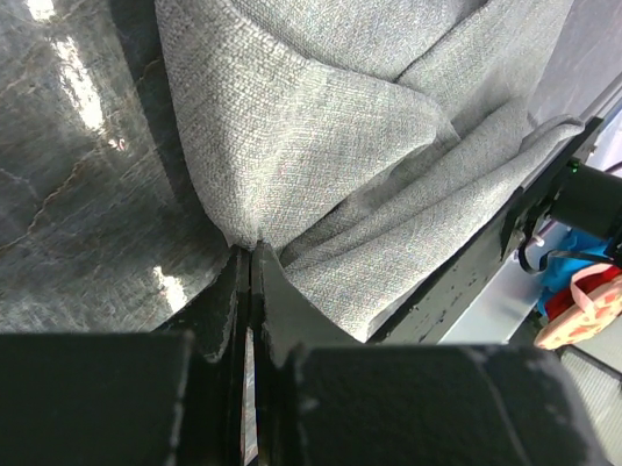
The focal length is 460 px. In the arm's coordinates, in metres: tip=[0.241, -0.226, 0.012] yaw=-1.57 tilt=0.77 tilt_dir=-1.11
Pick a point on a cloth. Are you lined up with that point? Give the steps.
Cloth: at (357, 58)
Spot straight below the gripper: (236, 242)
Error right in the image ~ 0.044 m
Error up in the image ~ 0.055 m
Image right, in the arm's axes = (cos(yaw), sin(yaw)) = (cos(-1.57), sin(-1.57)) = (0.001, -1.000)
Image up, in the arm's axes = (-sin(yaw), cos(yaw)) = (1.000, 0.001)
Move = error right * image right + error up * image up = 0.044 * (0.001, -1.000) + 0.055 * (1.000, 0.001) = (0.055, -0.044) m
Target = tip + move = (0.241, -0.226) + (0.055, -0.044) = (0.296, -0.270) m
Length of the move = sqrt(0.055**2 + (-0.044)**2) = 0.070 m
Lined up (within 0.02 m)? 0.070 >= 0.02, so no
